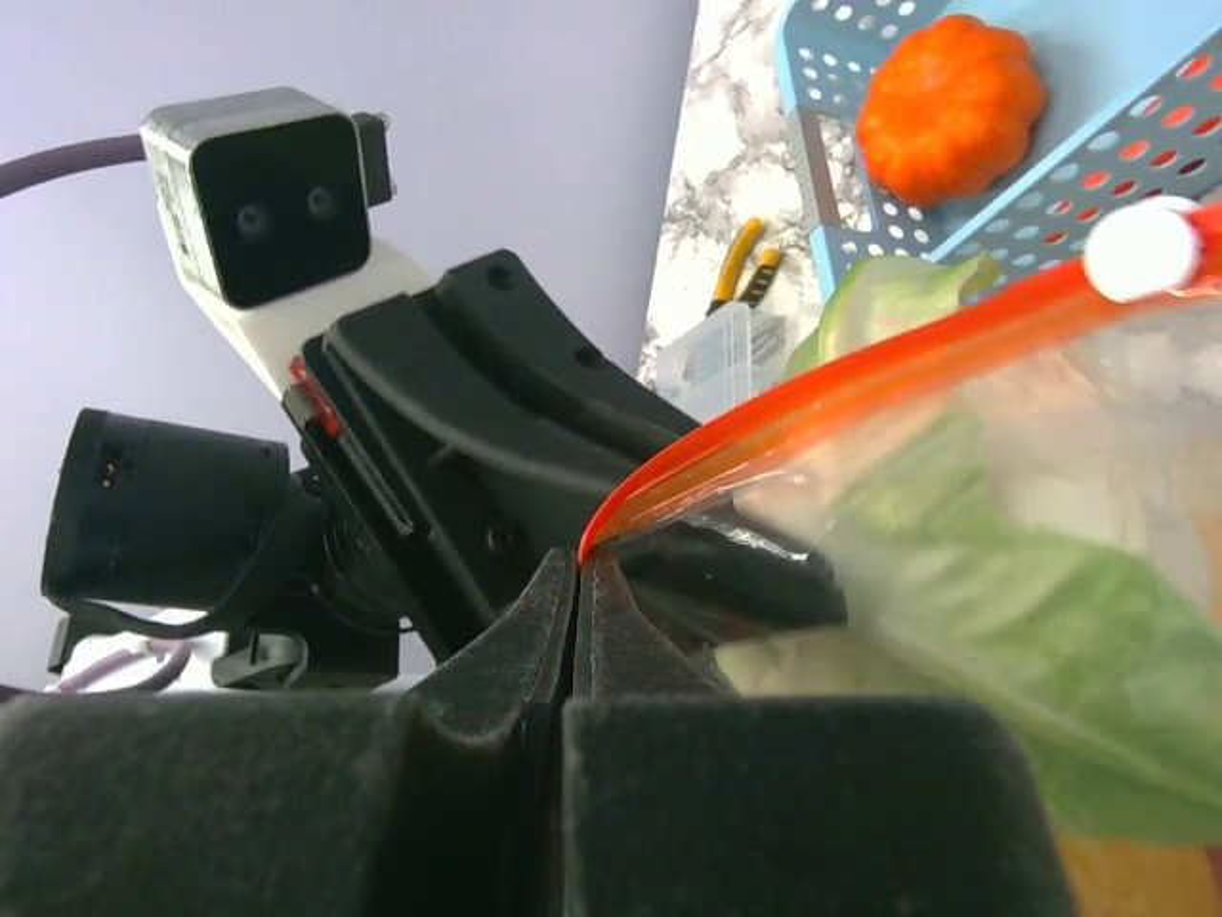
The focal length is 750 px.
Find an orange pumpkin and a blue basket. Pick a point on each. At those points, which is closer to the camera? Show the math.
Orange pumpkin: pixel (951, 106), depth ≈ 33.2 cm
Blue basket: pixel (1127, 132), depth ≈ 24.1 cm
Comparison: 24.1 < 33.2
Closer: blue basket
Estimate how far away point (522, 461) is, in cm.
15.1
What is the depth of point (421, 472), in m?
0.17
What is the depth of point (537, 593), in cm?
11.3
